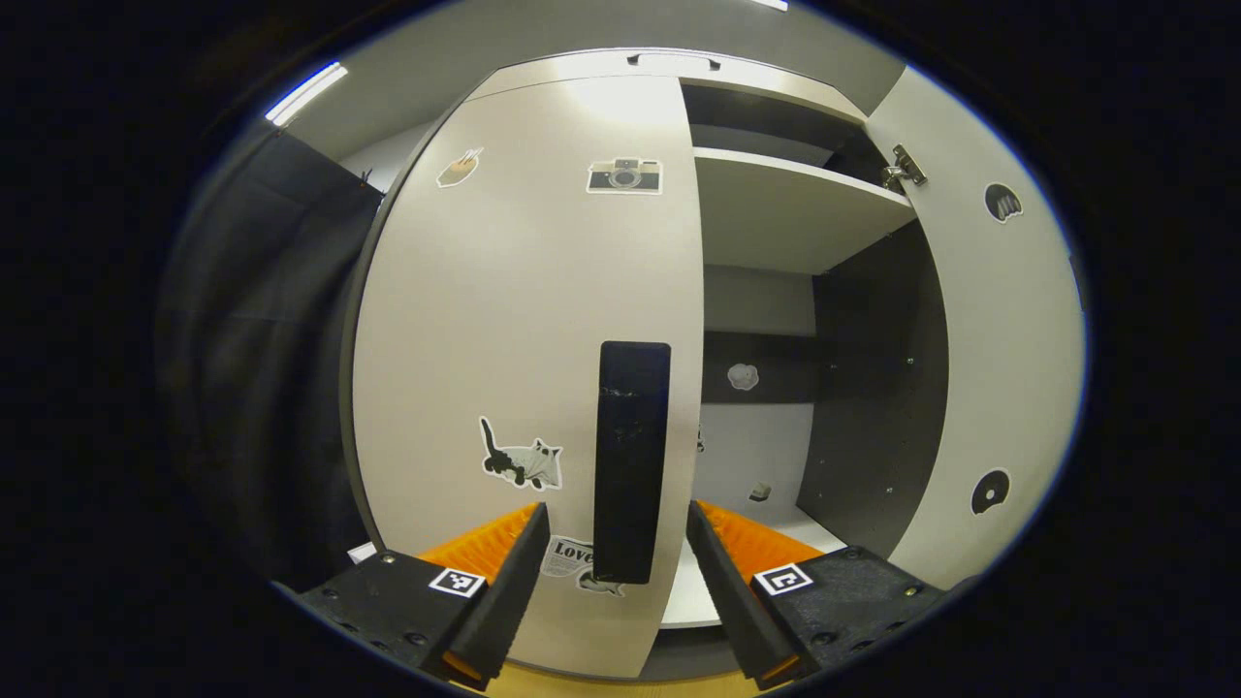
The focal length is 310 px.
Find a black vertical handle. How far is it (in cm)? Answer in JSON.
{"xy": [635, 362], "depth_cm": 15.2}
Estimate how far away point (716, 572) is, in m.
0.08
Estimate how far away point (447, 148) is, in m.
0.19
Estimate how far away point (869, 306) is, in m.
0.28
